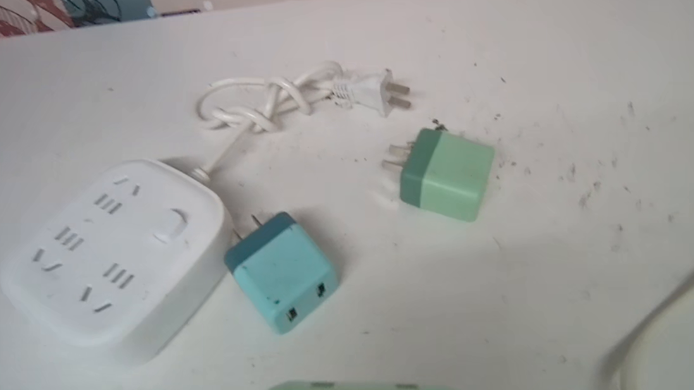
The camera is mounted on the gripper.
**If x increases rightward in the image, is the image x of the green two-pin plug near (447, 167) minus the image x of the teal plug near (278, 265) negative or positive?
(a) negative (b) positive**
b

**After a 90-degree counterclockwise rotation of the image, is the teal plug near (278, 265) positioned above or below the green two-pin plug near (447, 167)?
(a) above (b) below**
b

